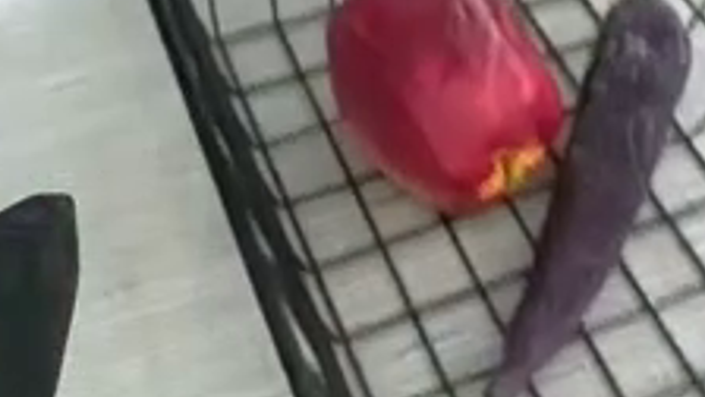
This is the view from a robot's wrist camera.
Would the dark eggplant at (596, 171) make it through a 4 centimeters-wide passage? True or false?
True.

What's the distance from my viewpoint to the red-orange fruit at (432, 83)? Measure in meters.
Around 0.336 meters.

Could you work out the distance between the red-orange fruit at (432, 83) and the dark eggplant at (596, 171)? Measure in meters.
Around 0.065 meters.

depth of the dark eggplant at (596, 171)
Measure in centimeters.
Around 35.0 centimeters.

